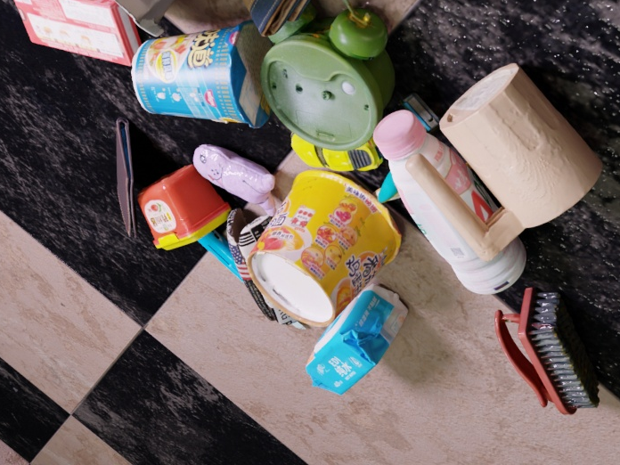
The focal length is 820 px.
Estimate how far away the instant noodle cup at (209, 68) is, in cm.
75.5
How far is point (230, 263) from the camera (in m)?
1.044
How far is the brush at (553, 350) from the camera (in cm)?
81.4
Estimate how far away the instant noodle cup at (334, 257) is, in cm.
84.4
